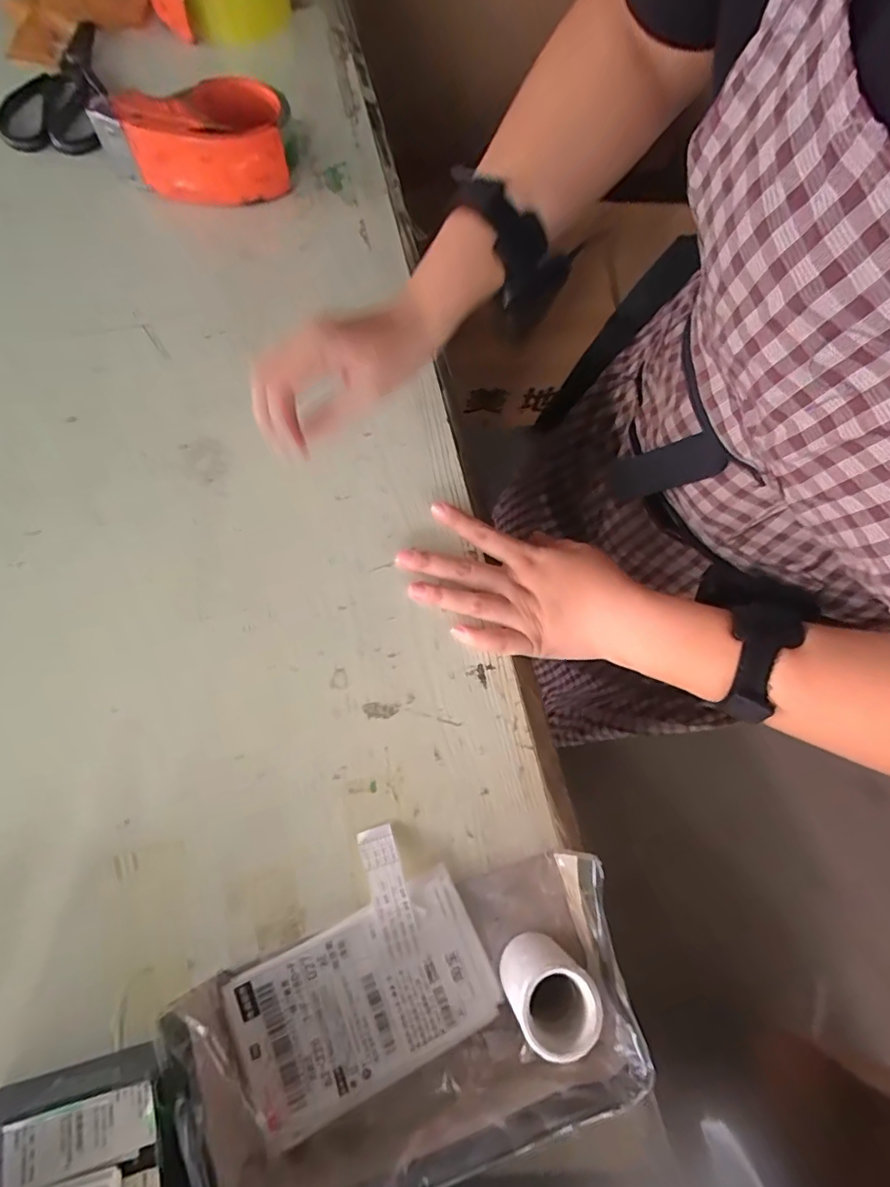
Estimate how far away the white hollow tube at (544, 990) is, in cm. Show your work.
Edge pixels: (522, 933), (579, 1060)
True size ~ 7.3 cm
Size in the image = sqrt((579 - 522)**2 + (1060 - 933)**2) = 139 px
Focal length ~ 550 px
Depth = focal length * true size / size in the image = 550 * 7.3 / 139 = 28.9 cm
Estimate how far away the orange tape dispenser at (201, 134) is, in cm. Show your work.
Edge pixels: (95, 133), (288, 108)
True size ~ 17.6 cm
Size in the image = sqrt((288 - 95)**2 + (133 - 108)**2) = 195 px
Depth = focal length * true size / size in the image = 550 * 17.6 / 195 = 49.6 cm
